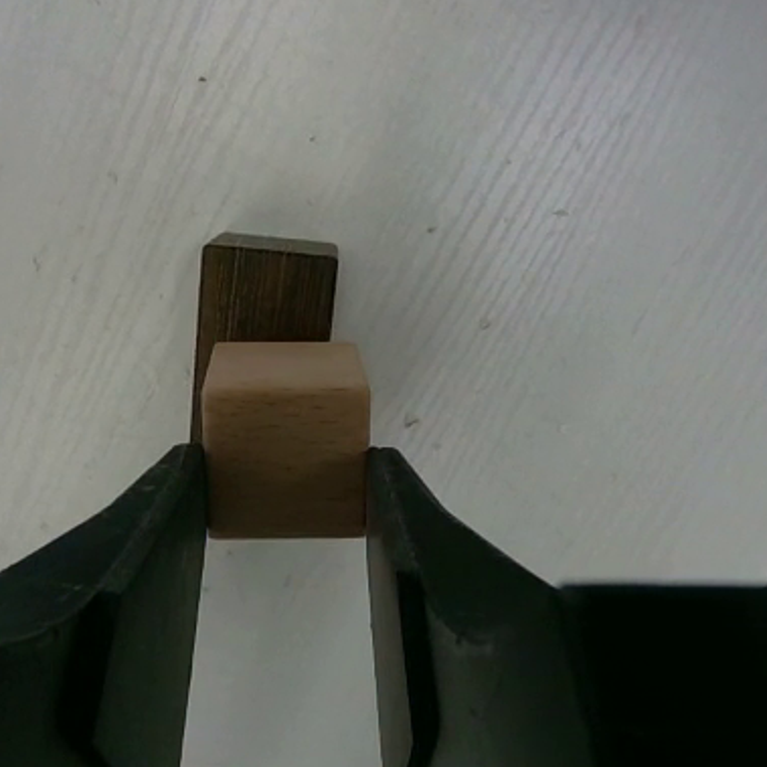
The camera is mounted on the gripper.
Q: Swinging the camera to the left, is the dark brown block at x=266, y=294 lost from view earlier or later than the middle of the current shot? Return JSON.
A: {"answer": "later"}
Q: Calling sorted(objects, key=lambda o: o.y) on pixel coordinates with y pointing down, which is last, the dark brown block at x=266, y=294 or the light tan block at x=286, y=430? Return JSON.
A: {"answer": "the light tan block"}
